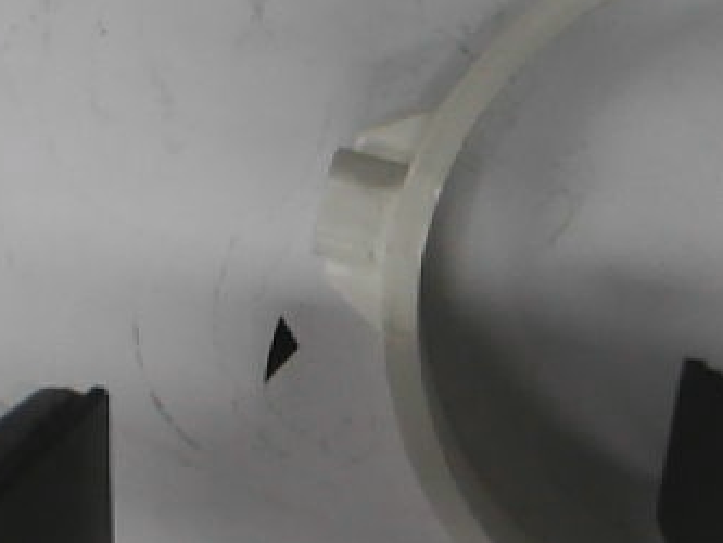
### Report the point-to-point distance between point (361,100) and point (142,422). I need it in cm.
6.8 centimeters or so.

### From where this photo was taken, how far away is point (142,422)? I need it in cm.
19.0 centimeters, roughly.

### What's the depth to point (472,300)? I need it in cm.
Close to 18.2 centimeters.

